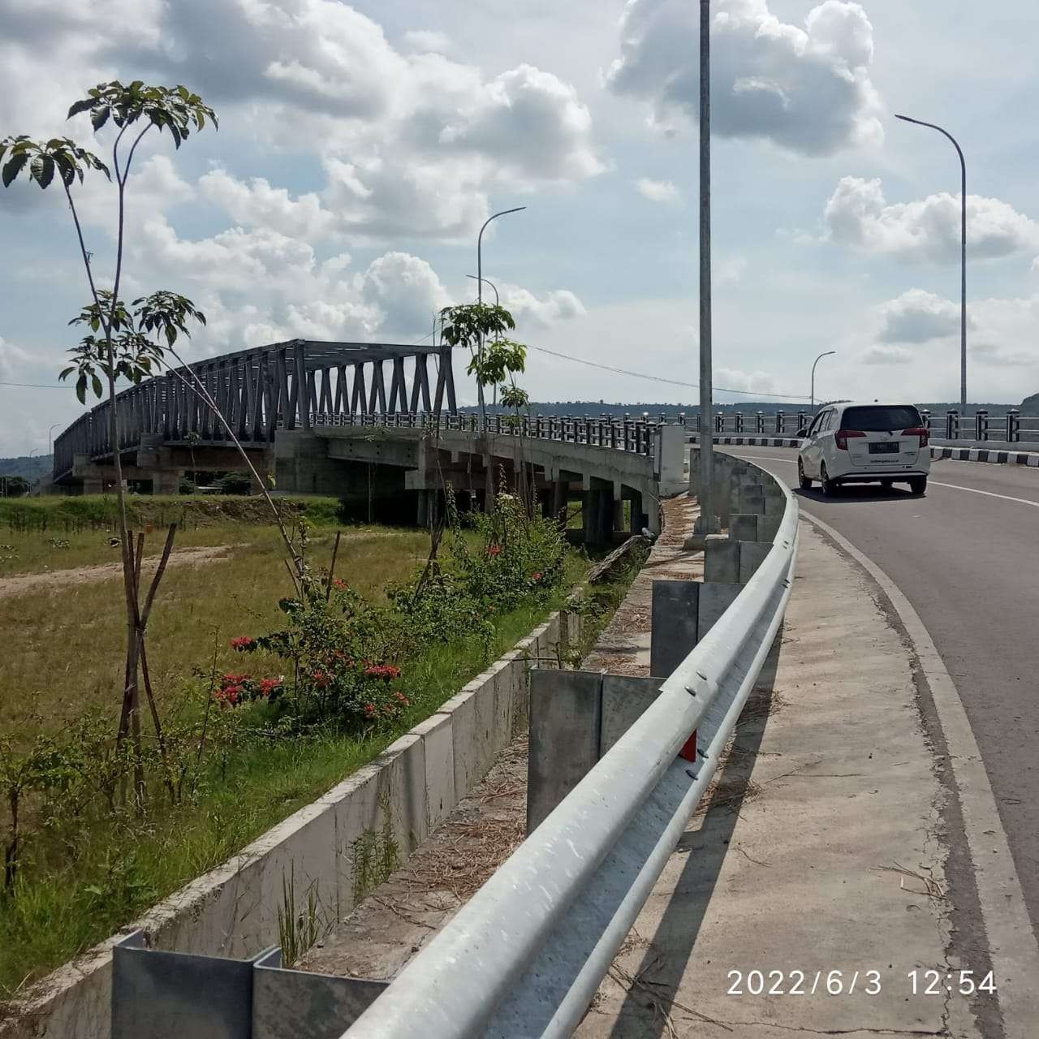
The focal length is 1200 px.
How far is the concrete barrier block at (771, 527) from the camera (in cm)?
1003.9
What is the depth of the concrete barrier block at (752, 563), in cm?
647.3
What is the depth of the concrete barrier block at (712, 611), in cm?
534.0
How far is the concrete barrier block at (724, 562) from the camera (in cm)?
644.9
